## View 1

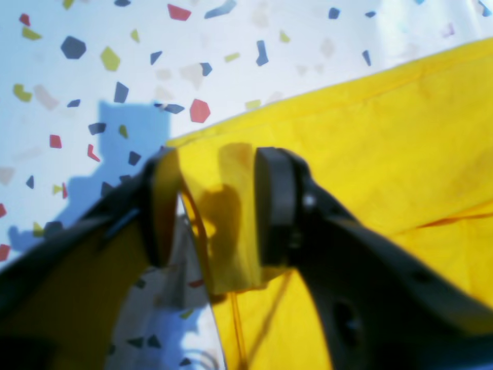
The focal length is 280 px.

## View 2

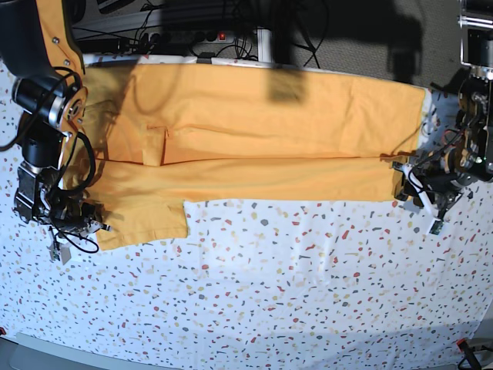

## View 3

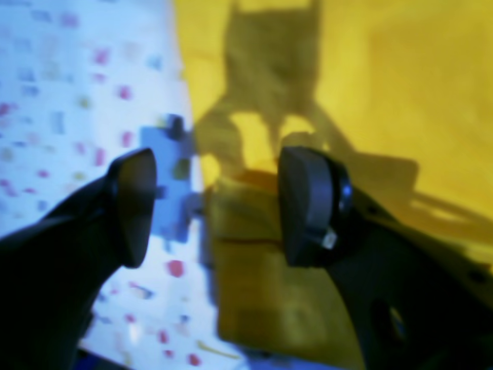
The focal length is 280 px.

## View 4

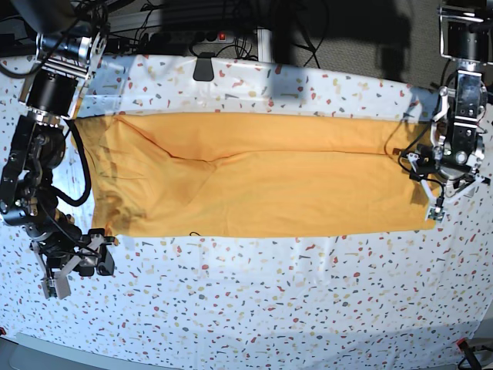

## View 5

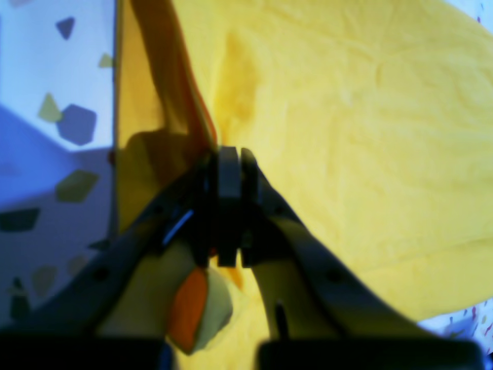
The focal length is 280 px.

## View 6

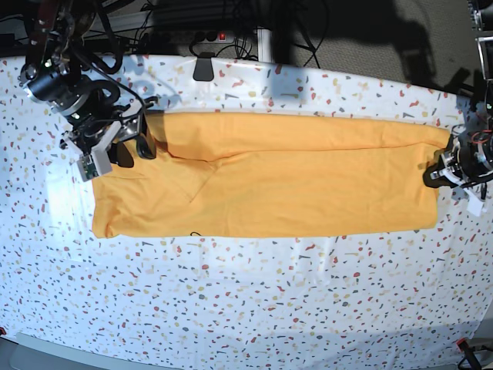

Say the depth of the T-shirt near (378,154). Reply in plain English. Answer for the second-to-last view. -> The camera is 18.6 centimeters from the T-shirt near (378,154).
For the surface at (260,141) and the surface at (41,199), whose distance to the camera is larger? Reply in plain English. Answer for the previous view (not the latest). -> Probably the surface at (260,141).
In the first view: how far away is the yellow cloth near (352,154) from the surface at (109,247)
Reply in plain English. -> Close to 13.2 centimeters.
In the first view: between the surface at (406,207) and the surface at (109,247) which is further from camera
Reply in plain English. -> The more distant is the surface at (406,207).
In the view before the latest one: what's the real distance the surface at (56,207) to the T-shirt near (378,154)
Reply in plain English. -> About 18.0 centimeters apart.
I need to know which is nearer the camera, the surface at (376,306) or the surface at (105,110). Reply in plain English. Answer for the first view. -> The surface at (376,306) sits closer.
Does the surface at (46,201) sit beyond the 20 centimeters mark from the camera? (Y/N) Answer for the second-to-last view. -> N
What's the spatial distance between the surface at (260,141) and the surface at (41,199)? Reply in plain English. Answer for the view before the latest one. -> It's about 9.5 centimeters.
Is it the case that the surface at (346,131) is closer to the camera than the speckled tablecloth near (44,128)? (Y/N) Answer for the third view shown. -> Y
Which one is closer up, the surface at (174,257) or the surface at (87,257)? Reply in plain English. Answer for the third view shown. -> Looks like the surface at (87,257).
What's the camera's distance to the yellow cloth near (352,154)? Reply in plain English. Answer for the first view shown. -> 15.8 centimeters from the camera.
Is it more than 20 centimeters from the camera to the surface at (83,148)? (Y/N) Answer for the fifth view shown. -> N
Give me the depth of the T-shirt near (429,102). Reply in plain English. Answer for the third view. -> Close to 10.6 centimeters.
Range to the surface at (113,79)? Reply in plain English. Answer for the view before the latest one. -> The surface at (113,79) sits about 10.3 centimeters away.
